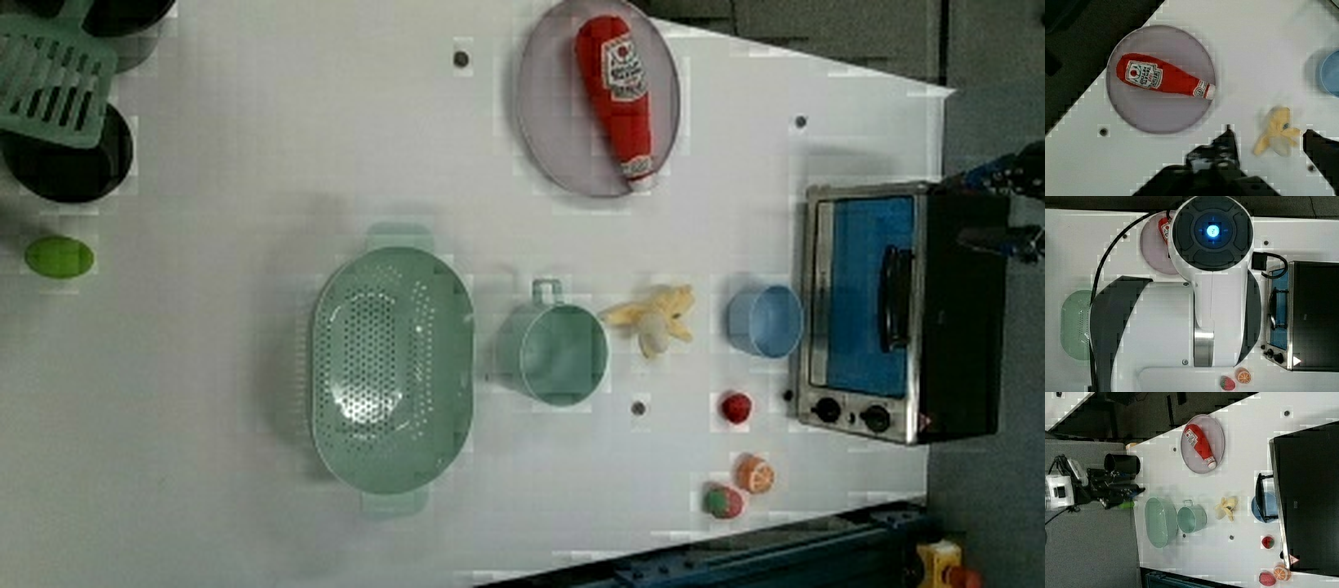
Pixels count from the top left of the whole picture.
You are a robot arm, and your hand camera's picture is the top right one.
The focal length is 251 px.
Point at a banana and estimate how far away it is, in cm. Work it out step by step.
Pixel: (1276, 131)
Edge pixels: (1267, 129), (1297, 145)
Size in pixels = √((1297 − 1267)² + (145 − 129)²) = 34 px
Physical size ≈ 7.9 cm
Depth = focal length × physical size / size in pixels = 251 × 7.9 / 34 = 58.3 cm
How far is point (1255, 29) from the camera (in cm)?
59.7
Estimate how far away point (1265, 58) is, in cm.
59.7
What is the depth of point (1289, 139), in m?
0.593
